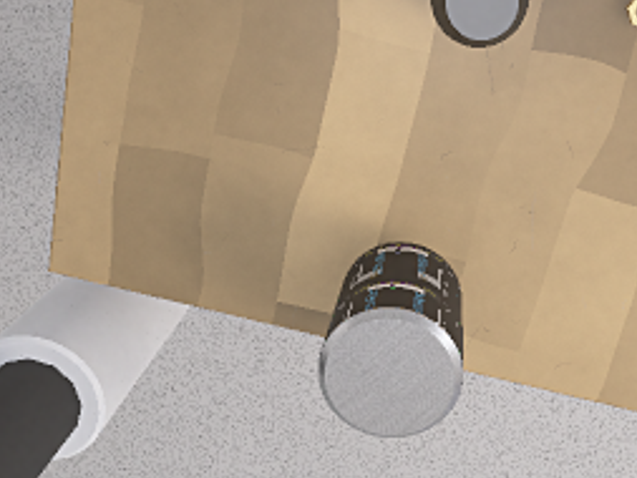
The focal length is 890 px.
Question: Relative to the camera, is the surface at <44, 252> farther off than the surface at <343, 13>? Reply YES or NO.
Answer: YES.

Question: How much distance separates the camera from the can near <394, 343>? Give it in m.
Answer: 0.439 metres.

Question: What's the depth of the surface at <426, 41> in this frame? Give it in m.
Answer: 0.498 metres.

Question: Looking at this photo, what's the depth of the surface at <348, 21>? Give it in m.
Answer: 0.502 metres.

Question: How far from the camera would you say the surface at <613, 333> is? Give it in m.
Answer: 0.536 metres.

